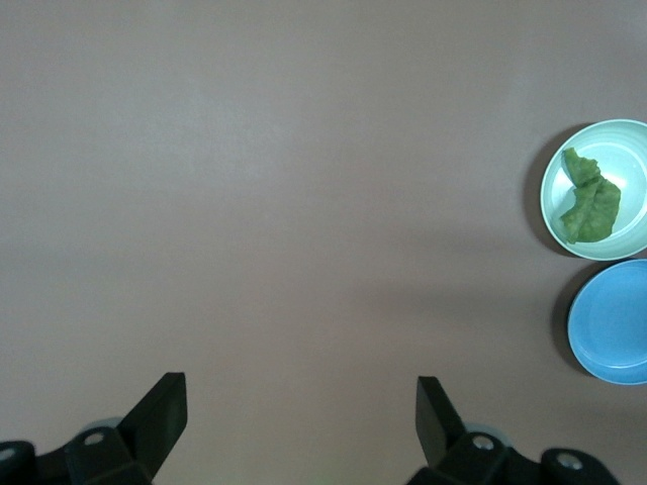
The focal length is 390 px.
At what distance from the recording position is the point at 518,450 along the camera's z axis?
2.107 ft

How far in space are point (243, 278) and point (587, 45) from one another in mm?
598

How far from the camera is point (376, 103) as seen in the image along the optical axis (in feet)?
1.843

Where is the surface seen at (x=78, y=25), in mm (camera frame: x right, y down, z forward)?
(-354, -315, 554)

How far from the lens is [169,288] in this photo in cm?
61.4

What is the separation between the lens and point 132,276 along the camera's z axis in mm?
612

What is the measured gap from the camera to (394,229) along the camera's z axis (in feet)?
1.939

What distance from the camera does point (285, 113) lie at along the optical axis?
0.567 metres

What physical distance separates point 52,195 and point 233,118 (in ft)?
0.999

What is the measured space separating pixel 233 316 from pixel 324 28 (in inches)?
17.60

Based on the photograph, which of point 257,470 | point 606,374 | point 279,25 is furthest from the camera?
point 257,470

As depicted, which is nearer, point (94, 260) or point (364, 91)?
point (364, 91)

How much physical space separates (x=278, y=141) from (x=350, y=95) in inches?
4.84

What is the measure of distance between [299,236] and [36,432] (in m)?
0.564

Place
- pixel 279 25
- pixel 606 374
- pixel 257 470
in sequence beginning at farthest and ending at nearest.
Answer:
pixel 257 470, pixel 606 374, pixel 279 25

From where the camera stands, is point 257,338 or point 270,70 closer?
point 270,70

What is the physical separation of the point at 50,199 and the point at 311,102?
426 millimetres

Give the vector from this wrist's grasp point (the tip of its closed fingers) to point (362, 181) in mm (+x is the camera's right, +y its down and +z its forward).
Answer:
(63, -159, 416)

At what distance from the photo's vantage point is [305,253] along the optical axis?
0.600 metres

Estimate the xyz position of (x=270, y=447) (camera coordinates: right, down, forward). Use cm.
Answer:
(-9.4, 33.6, 65.4)

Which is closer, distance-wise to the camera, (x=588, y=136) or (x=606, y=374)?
(x=588, y=136)

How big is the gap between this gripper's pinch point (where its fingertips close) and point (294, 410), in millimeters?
523

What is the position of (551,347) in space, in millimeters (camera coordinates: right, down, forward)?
(355, 159, 615)

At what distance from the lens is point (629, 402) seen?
626 millimetres

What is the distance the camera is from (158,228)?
599mm

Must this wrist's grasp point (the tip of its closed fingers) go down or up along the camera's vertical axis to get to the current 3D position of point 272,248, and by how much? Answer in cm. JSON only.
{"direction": "up", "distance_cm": 6.0}

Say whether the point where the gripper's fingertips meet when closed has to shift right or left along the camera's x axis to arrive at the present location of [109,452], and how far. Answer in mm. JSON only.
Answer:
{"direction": "left", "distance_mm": 45}
